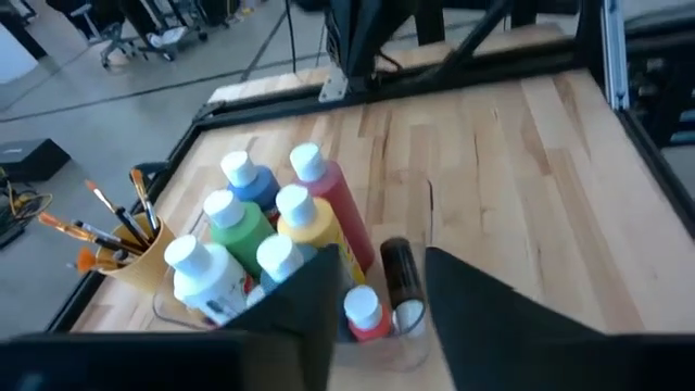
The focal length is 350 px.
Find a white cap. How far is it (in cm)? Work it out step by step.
Position in the image: (307, 162)
Endpoints: (301, 144), (314, 181)
Apparent size = √((314 - 301)² + (181 - 144)²) = 39 px
Physical size ≈ 3.6 cm
Depth = focal length × physical size / apparent size = 350 × 3.6 / 39 = 32.3 cm
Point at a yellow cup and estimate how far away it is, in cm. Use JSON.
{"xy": [143, 273], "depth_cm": 37.9}
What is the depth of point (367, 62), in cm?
28.5
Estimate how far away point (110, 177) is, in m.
2.492
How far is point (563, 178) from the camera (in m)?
0.420
